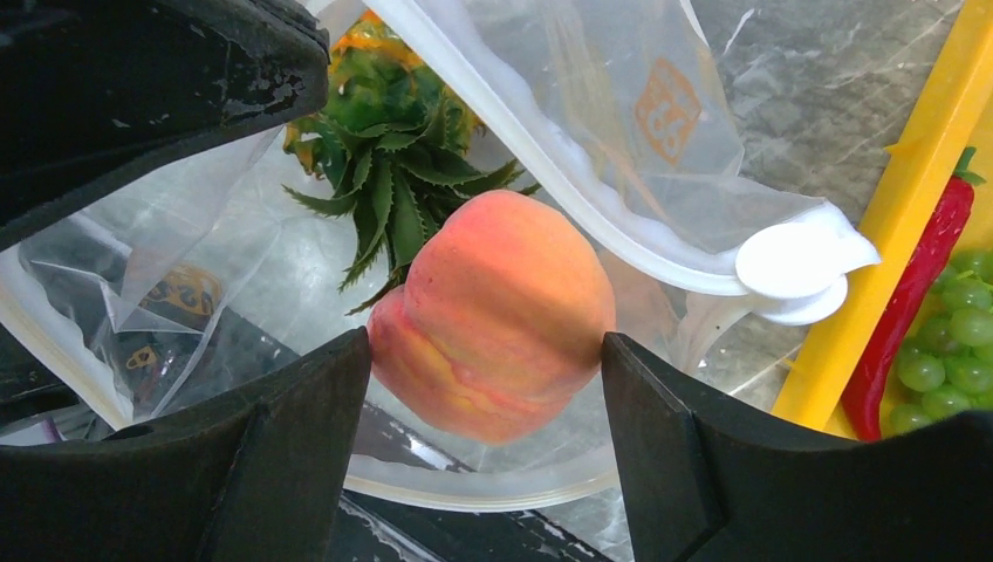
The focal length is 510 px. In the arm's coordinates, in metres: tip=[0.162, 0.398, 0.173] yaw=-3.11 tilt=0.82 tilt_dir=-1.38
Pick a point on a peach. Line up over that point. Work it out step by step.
Peach: pixel (487, 330)
Where the gripper would land: (486, 342)
Error right in the picture ≈ 0.002 m
Error up in the picture ≈ 0.005 m
Picture right, in the arm's axes = (cos(yaw), sin(yaw)) = (cos(-3.11), sin(-3.11)) = (-1.000, -0.032)
Picture up, in the arm's axes = (-sin(yaw), cos(yaw)) = (0.032, -1.000)
Move = error right × picture right + error up × picture up = 0.002 × (-1.000, -0.032) + 0.005 × (0.032, -1.000) = (-0.002, -0.005) m
Target = tip + move = (0.162, 0.398) + (-0.002, -0.005) = (0.160, 0.393) m
Length of the move = √((-0.002)² + (-0.005)²) = 0.005 m
Already lined up (within 0.02 m)? 0.005 < 0.02, so yes
